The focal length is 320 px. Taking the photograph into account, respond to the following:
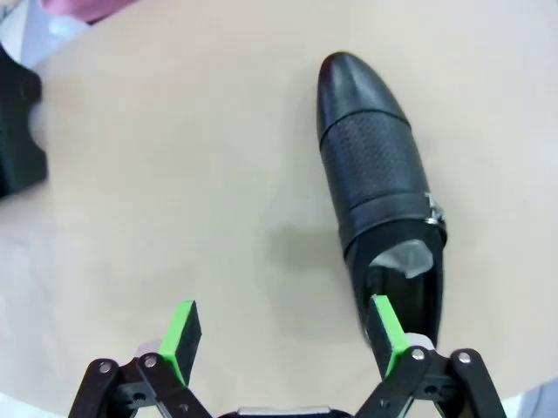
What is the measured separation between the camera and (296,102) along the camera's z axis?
0.294 m

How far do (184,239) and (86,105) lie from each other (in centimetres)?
21.7

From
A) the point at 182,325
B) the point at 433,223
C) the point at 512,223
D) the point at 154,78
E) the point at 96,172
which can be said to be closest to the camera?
the point at 182,325

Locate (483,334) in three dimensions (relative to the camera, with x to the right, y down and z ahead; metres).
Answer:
(0.228, 0.133, 0.285)

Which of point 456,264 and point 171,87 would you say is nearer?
point 456,264

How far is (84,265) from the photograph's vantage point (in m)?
0.352

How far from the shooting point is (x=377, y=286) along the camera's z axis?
0.216 metres

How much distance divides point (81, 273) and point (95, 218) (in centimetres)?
8.2

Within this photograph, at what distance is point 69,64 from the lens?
33.2 cm

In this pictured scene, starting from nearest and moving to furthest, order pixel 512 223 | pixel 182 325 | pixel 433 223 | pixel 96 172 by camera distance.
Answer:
pixel 182 325, pixel 433 223, pixel 512 223, pixel 96 172

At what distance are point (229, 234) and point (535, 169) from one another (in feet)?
1.110

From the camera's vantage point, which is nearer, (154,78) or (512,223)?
(512,223)

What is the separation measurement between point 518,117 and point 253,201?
0.979ft

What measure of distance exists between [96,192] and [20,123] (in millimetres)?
153

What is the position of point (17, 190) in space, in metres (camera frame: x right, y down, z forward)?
(-0.328, -0.032, 0.300)

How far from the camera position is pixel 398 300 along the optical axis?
0.219 meters

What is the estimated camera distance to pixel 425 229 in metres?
0.201

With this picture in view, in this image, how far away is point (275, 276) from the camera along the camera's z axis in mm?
314

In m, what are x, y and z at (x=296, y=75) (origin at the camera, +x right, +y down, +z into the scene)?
(0.017, -0.138, 0.291)

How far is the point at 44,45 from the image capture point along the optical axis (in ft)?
1.268

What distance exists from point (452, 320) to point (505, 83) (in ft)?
0.856

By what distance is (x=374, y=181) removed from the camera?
219 mm

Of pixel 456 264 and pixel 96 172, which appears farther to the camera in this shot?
pixel 96 172
